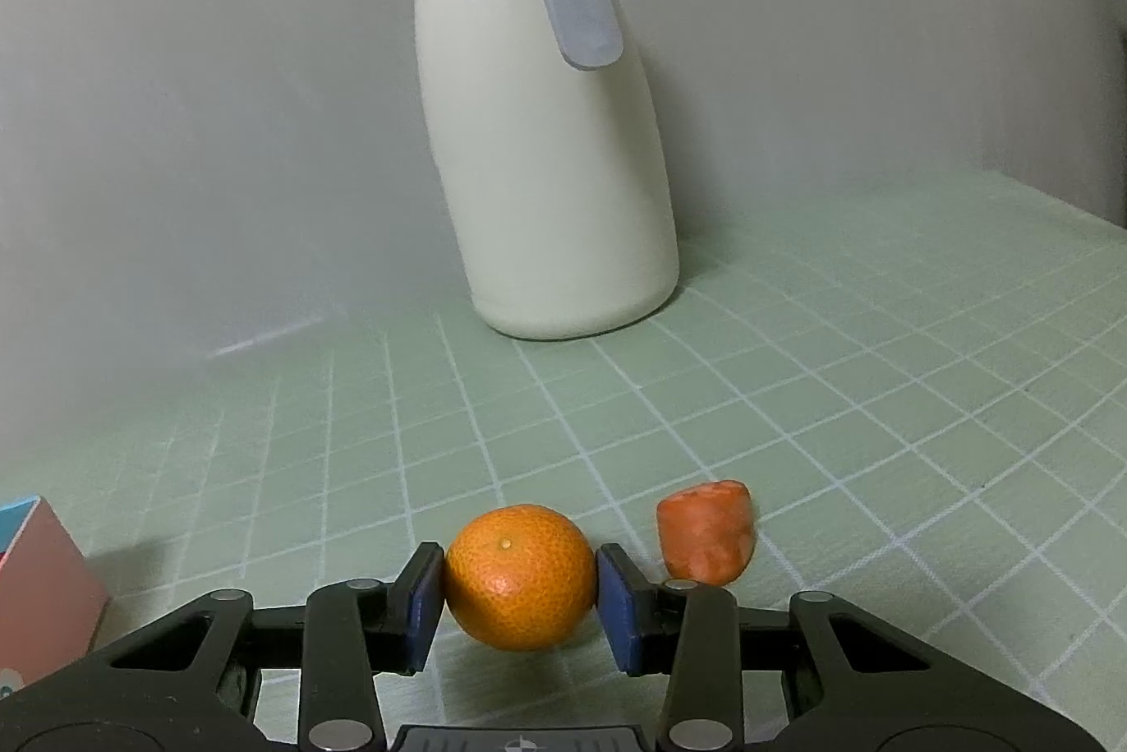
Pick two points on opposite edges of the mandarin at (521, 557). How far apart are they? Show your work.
True size ~ 3.5 cm
Edge pixels: (521, 505), (521, 652)
Size in the image = 652 - 505 = 147 px
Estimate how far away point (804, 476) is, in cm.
20.2
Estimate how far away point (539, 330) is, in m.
0.334
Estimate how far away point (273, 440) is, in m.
0.317
